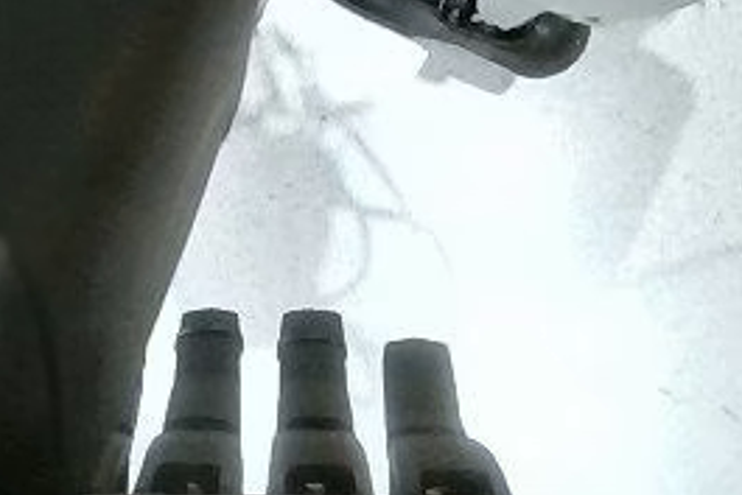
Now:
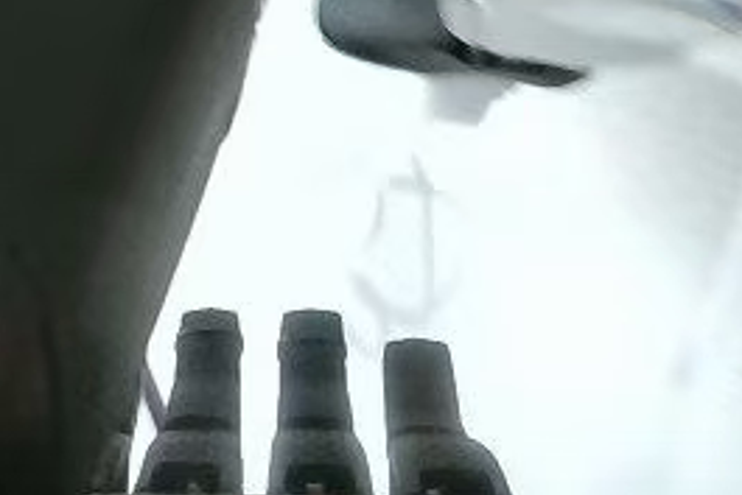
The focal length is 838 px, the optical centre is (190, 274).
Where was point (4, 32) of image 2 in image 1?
on the gripper
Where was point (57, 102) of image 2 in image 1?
on the gripper
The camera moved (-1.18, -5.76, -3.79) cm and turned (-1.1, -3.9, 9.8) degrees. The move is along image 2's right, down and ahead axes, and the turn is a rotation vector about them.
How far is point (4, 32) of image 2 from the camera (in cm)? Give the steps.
In image 1: it moves with the camera, so can't triangulate
Depth by eye ≈ 5.4 cm
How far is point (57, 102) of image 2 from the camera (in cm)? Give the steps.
In image 1: it moves with the camera, so can't triangulate
Depth by eye ≈ 5.4 cm
